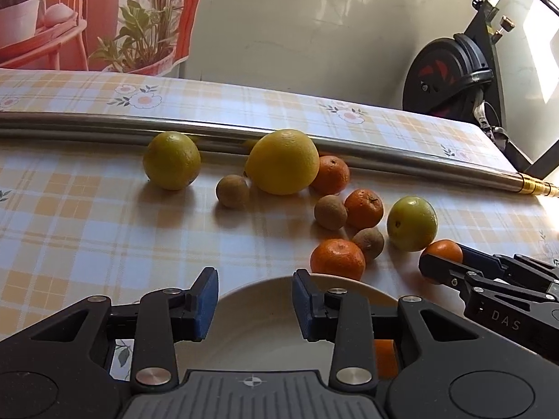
How long is the small orange at (x=336, y=256) physically?
a) 7.8cm
b) 3.9cm
Answer: b
How wide is the greenish-yellow fruit at (x=172, y=162), so I know how far to open the claw?
a) 1.9cm
b) 3.0cm
c) 1.3cm
d) 4.5cm
Answer: d
What's the camera depth reading for the long steel pole?
a) 13.3cm
b) 27.4cm
Answer: b
